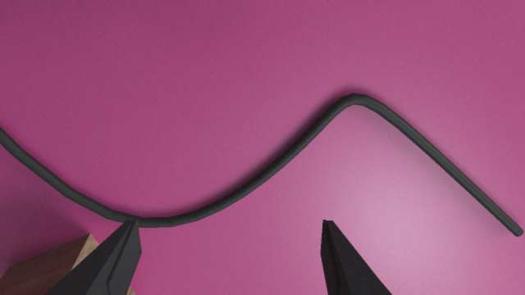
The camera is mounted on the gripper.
The camera sees the point at [47, 174] at a depth of 23.7cm.
In this camera frame, the fingers aim at the point at [183, 29] once they move up.
The estimated depth of the point at [486, 129] from the camera is 24.3cm.
In the gripper's forward direction, the gap from the tips to the point at [183, 29] measures 9.1cm.
The lateral move that lines the hand up with the point at [183, 29] is 2.7cm to the left.
The off-center distance of the point at [47, 174] from the gripper centerline is 10.3cm to the left.
Relative to the end effector, the point at [486, 129] falls on the right.
